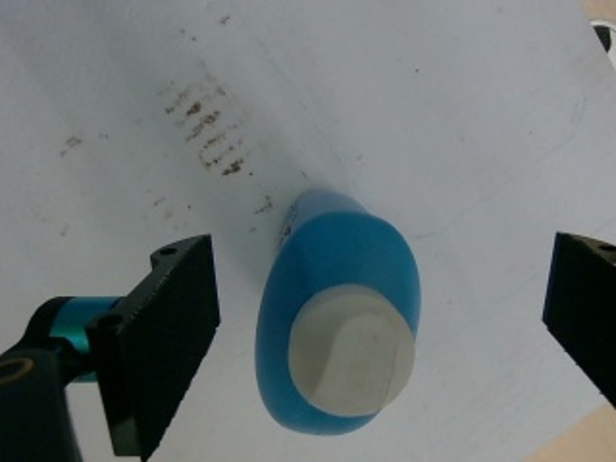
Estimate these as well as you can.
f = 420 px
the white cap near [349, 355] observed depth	104 mm.
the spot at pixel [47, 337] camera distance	74 mm.
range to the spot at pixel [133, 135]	282 mm.
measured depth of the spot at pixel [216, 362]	303 mm.
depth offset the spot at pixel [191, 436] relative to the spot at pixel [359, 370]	204 mm.
